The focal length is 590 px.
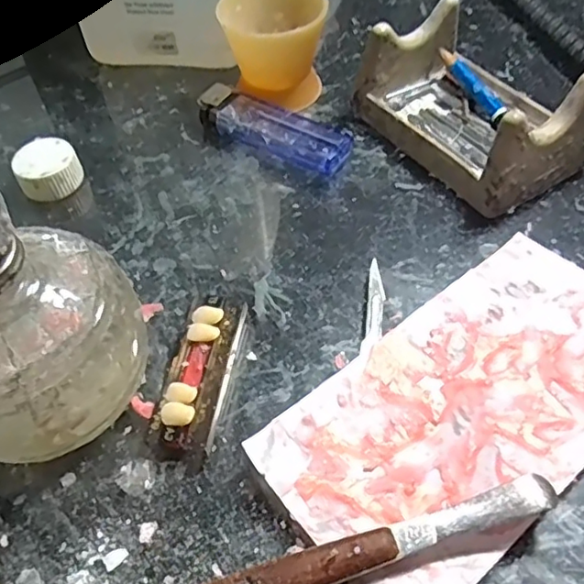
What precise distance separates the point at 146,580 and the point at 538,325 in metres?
0.160

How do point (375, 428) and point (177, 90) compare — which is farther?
point (177, 90)

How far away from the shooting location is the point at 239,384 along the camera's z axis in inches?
8.36

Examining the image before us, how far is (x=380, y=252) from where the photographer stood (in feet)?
0.821

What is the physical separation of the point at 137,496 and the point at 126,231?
119 millimetres

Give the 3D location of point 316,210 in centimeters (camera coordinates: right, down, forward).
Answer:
(1.1, -3.6, 26.5)

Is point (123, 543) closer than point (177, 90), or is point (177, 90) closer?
point (123, 543)

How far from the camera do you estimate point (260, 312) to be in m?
0.233

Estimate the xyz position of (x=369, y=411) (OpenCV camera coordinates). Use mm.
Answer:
(26, 40, 200)

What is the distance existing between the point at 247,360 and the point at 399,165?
12.4 centimetres

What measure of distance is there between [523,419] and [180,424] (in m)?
0.113

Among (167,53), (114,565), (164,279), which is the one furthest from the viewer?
(167,53)

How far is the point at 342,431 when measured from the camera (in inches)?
7.72

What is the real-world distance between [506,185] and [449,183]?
0.028 metres

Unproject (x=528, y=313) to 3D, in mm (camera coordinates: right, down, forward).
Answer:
(89, 8, 225)

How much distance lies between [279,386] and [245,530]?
0.051 m

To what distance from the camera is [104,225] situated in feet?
0.871

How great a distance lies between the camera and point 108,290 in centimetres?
19.0

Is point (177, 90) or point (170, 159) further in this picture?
point (177, 90)

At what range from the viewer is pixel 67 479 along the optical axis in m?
0.195

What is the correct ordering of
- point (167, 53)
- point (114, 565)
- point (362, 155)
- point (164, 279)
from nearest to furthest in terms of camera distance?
point (114, 565), point (164, 279), point (362, 155), point (167, 53)

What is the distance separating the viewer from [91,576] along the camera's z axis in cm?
17.6

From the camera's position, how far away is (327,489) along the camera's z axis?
0.184 metres
